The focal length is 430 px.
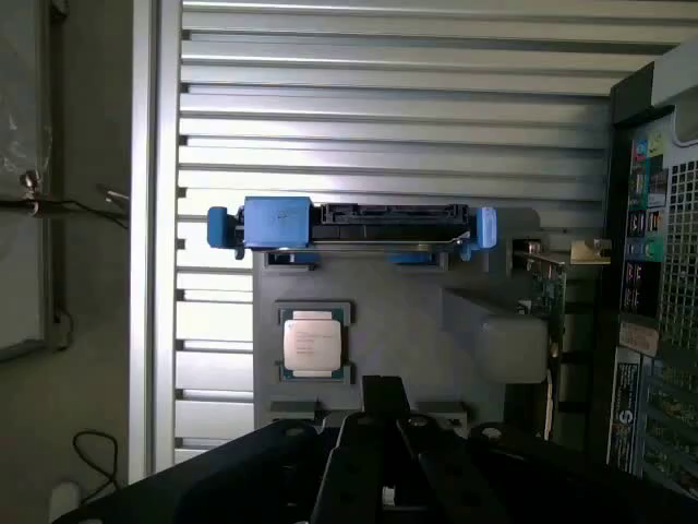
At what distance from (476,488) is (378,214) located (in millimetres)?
116

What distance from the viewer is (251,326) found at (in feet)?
1.10

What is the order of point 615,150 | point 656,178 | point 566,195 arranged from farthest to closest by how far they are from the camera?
point 566,195 → point 615,150 → point 656,178

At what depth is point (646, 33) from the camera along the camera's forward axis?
320 millimetres

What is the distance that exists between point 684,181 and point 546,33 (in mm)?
152

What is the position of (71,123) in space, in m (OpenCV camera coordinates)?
(-0.756, -0.391, 1.160)

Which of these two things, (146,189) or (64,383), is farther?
(64,383)

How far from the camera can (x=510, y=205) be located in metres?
0.33

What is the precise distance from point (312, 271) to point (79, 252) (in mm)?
1131

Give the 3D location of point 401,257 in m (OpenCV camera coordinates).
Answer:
(0.039, -0.007, 0.314)

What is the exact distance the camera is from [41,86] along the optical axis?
1078mm

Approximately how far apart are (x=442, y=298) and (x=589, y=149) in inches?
6.34

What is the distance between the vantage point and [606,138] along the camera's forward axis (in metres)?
0.32

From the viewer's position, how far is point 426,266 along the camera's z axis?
1.043ft

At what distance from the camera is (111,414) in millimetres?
1221

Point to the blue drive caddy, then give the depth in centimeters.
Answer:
[278, 222], 17.1 centimeters

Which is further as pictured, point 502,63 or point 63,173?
point 63,173

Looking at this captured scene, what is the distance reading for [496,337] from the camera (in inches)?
7.43

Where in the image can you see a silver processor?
(314, 342)

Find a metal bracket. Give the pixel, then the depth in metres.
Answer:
[590,252], 0.203 metres
